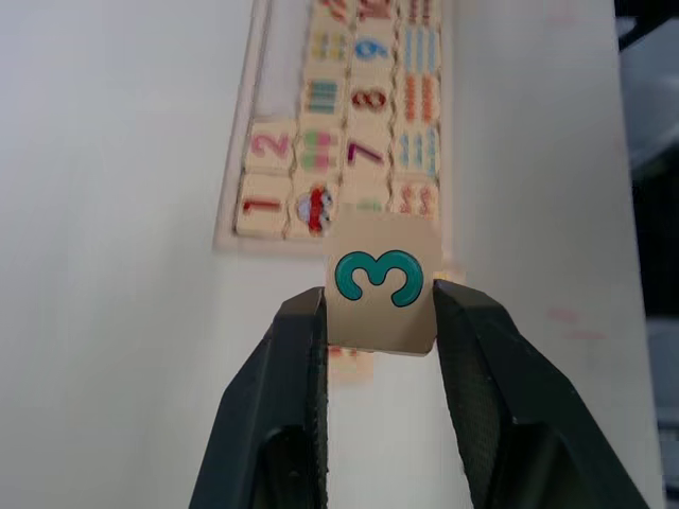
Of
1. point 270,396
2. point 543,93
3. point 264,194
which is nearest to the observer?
point 270,396

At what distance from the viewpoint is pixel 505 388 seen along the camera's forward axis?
0.062 m

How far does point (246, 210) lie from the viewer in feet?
0.747

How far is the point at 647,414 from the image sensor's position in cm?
21.0

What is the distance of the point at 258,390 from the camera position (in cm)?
6.5

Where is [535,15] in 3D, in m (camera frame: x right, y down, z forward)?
(0.130, -0.159, 0.274)

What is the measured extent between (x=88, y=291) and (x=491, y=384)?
22.0cm

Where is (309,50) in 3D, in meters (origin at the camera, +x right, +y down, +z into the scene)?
(-0.019, -0.127, 0.259)

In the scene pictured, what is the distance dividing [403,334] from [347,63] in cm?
21.0

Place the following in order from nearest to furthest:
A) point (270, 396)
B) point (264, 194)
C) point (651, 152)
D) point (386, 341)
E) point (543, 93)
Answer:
point (270, 396) → point (386, 341) → point (264, 194) → point (543, 93) → point (651, 152)

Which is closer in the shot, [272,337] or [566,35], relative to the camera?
[272,337]

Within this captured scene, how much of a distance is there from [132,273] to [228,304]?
0.055 metres

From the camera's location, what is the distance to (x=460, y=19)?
27.3 centimetres

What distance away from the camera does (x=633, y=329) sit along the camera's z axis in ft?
0.726

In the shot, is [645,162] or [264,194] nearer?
[264,194]

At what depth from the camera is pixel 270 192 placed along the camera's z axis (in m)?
0.231

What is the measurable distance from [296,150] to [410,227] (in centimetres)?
15.4

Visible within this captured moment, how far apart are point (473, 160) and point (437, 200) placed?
3.6 cm

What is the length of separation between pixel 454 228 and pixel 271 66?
0.488ft

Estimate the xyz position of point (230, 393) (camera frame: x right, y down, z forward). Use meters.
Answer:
(-0.017, 0.022, 0.066)

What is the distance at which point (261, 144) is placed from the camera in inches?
9.41

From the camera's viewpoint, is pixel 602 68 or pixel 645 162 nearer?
pixel 602 68

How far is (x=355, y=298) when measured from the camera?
9.8cm
